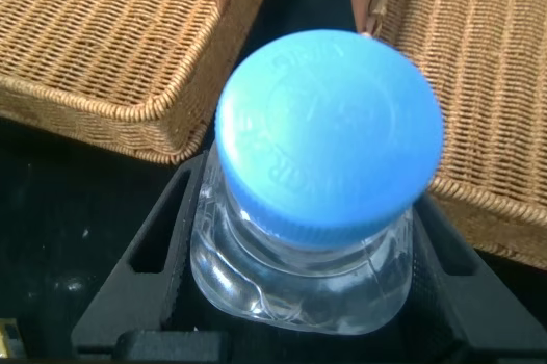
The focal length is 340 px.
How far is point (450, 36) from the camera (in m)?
0.28
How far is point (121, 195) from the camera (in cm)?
24.5
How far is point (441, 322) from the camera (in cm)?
8.2
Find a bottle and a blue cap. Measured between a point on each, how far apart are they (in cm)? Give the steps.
Bottle: pixel (322, 162), depth ≈ 6.7 cm
Blue cap: pixel (330, 124), depth ≈ 7.0 cm
Offset in the image plane ≈ 0.8 cm
Depth offset = 7.0 - 6.7 = 0.3 cm
Total distance = sqrt(offset in the image plane^2 + depth offset^2) = sqrt(0.8^2 + 0.3^2) = 0.9 cm
